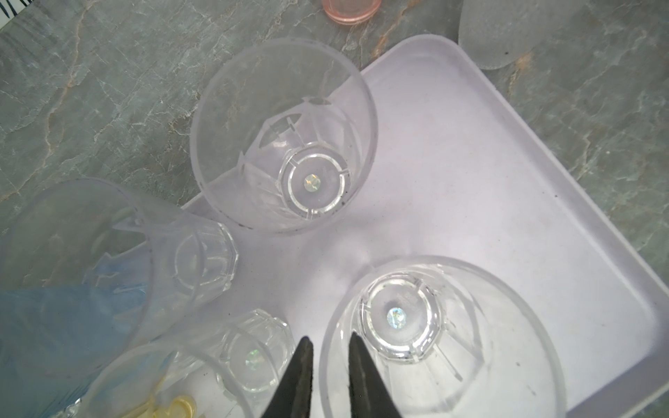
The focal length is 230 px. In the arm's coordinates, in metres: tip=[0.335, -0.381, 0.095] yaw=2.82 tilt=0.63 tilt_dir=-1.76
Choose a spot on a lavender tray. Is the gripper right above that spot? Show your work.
Lavender tray: pixel (506, 180)
Going straight down, the gripper lands at: (343, 299)
Error right in the picture ≈ 0.122 m
Error up in the picture ≈ 0.082 m
Picture right, in the arm's axes = (cos(yaw), sin(yaw)) = (cos(2.82), sin(2.82)) = (-0.949, 0.316)
Picture up, in the arm's axes = (-sin(yaw), cos(yaw)) = (-0.316, -0.949)
Move = error right × picture right + error up × picture up = 0.122 × (-0.949, 0.316) + 0.082 × (-0.316, -0.949) = (-0.142, -0.039) m
New position = tip + move = (0.335, -0.381) + (-0.142, -0.039) = (0.193, -0.420) m
Length of the move = √((-0.142)² + (-0.039)²) = 0.147 m
Lined up (within 0.02 m)? 0.147 ≥ 0.02, so no
